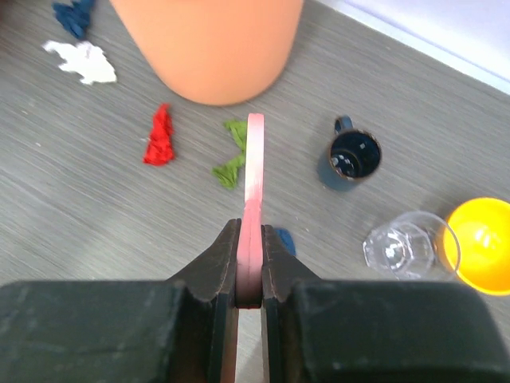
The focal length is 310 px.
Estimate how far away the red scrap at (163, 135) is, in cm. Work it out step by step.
Physical size ≈ 7.5 cm
Opposite edges: (157, 165), (168, 114)
Size in the image = sqrt((168 - 157)^2 + (165 - 114)^2) = 52 px
Distance from the camera = focal length * physical size / size in the image = 310 * 7.5 / 52 = 44.7 cm
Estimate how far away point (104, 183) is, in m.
0.43
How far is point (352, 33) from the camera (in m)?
0.48
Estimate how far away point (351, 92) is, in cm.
46.0
